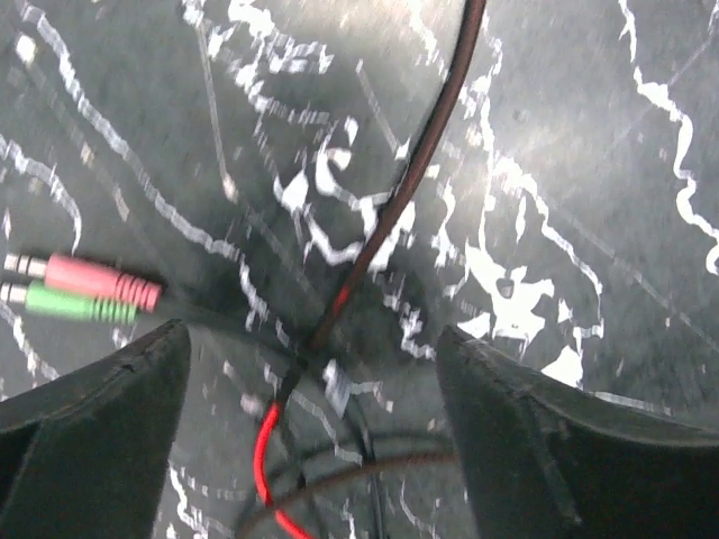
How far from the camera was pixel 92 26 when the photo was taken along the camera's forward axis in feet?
0.408

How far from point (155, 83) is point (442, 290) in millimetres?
106

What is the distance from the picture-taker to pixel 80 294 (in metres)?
0.148

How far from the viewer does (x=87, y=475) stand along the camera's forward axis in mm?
79

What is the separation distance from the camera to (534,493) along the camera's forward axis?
0.277 feet

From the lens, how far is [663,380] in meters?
0.180

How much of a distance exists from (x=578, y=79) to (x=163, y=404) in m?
0.142

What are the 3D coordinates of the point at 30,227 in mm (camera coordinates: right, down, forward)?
(-102, -13, 142)

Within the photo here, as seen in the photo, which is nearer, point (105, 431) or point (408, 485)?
point (105, 431)

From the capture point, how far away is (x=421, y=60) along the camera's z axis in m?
0.135

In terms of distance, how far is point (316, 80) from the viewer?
134 millimetres

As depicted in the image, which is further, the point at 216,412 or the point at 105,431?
the point at 216,412

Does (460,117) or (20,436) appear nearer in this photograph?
(20,436)

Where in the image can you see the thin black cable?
(392, 215)

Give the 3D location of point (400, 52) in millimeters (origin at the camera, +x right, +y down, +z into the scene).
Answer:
(11, -59, 134)

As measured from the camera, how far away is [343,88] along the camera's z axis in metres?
0.136

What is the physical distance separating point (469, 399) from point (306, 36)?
0.103m

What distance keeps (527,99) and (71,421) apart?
0.446 feet
